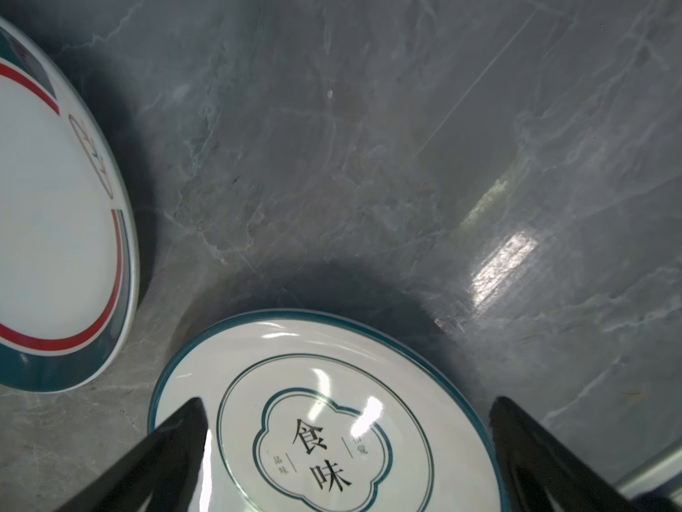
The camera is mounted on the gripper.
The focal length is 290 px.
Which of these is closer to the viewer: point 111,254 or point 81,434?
point 111,254
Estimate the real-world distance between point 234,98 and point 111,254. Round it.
0.11 m
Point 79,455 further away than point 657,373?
yes
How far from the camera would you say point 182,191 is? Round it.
0.16 m
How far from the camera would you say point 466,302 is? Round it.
0.14 m
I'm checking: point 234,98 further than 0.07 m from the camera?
yes
